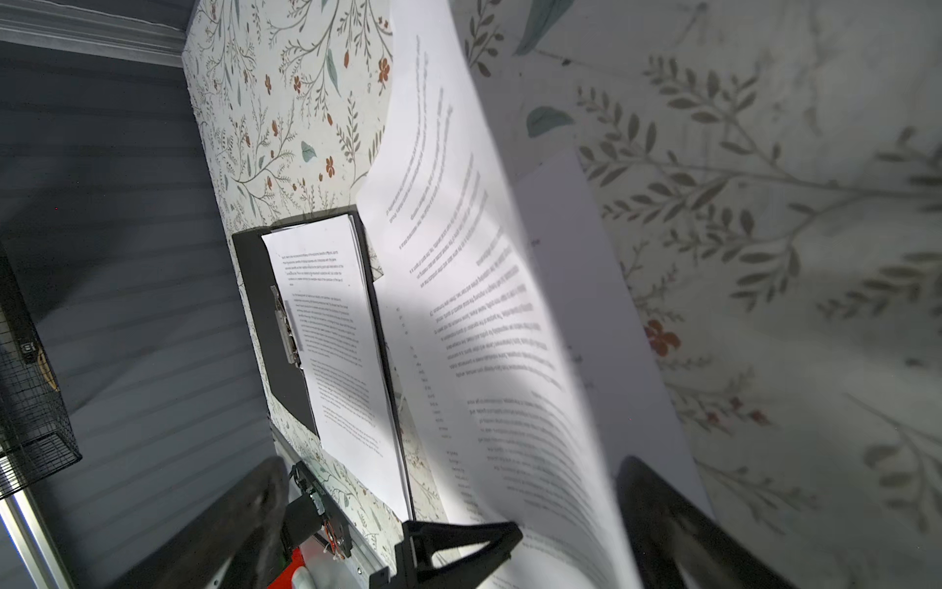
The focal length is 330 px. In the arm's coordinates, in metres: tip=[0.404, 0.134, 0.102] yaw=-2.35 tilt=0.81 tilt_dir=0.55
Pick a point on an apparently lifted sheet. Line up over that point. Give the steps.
Apparently lifted sheet: at (484, 305)
Going straight down, the gripper lands at: (590, 357)
Gap right in the image ~ -0.066 m
Gap up in the image ~ 0.009 m
Image right, in the arm's axes = (cos(yaw), sin(yaw)) = (cos(-2.35), sin(-2.35)) = (-0.703, -0.711)
Image up, in the arm's axes = (-sin(yaw), cos(yaw)) = (0.711, -0.703)
Move = gap right * image right + gap up * image up = -0.066 * (-0.703, -0.711) + 0.009 * (0.711, -0.703) = (0.053, 0.041) m
Goal = tip + move = (0.404, 0.134) + (0.053, 0.041) = (0.457, 0.175) m
Distance to move = sqrt(0.053**2 + 0.041**2) = 0.067 m
Lined up to begin with (within 0.02 m)? 0.067 >= 0.02, so no
